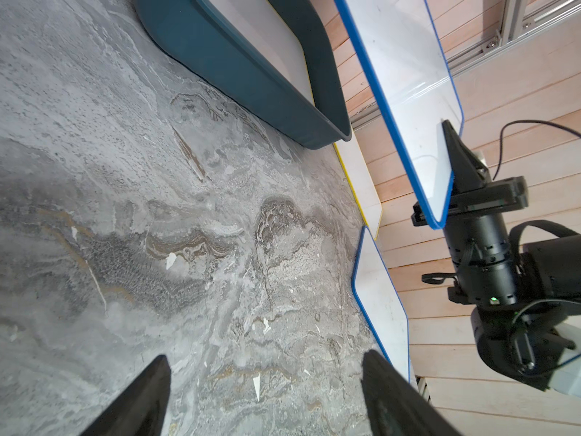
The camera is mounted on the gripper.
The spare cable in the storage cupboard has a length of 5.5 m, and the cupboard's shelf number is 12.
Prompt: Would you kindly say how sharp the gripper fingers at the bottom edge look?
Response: Blurry and out of focus

Prompt: From the camera's viewpoint, is the spot at pixel (284, 21) closer in than the spot at pixel (204, 417)?
Response: No

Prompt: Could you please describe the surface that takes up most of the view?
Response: It is a grey surface with a marbled, stone-like pattern and some brownish veins.

Prompt: depth from camera for the box near (245, 75)
I need it in m.
Response: 0.25 metres

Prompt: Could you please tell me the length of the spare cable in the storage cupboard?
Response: The spare cable is 5.5 m long.

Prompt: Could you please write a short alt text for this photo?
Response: A tilted view of a dark teal bin and white boards with coloured rims on a marbled surface, with a black robot arm at the right.

